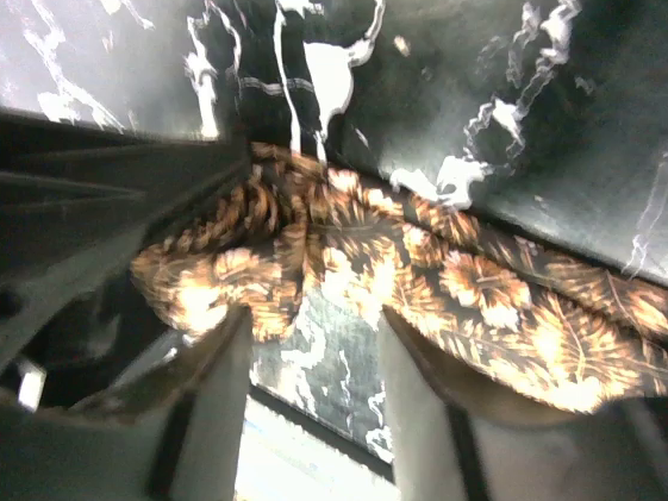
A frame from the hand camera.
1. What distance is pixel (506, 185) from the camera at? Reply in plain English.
The z-distance from the camera to pixel (506, 185) is 118 mm.
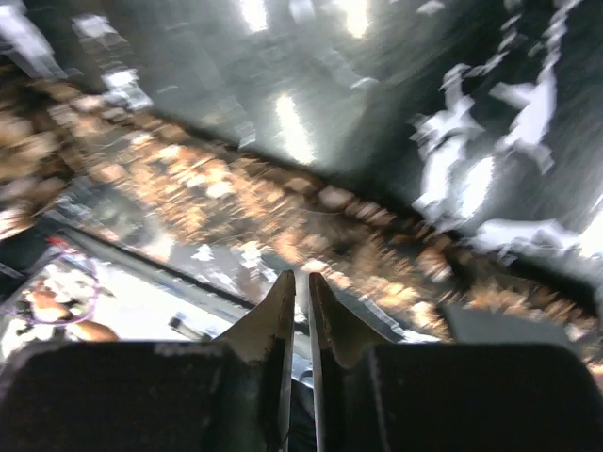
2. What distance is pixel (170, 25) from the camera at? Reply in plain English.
The z-distance from the camera to pixel (170, 25) is 88 mm.
